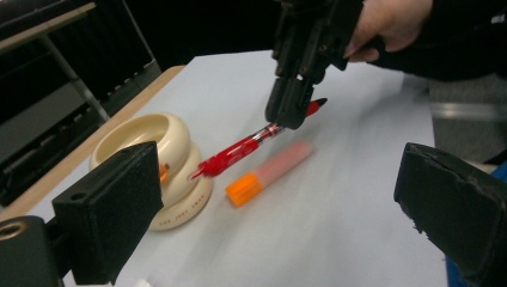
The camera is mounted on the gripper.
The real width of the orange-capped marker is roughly 0.023 m.
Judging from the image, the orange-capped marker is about 0.115 m long.
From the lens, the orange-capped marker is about 0.293 m away.
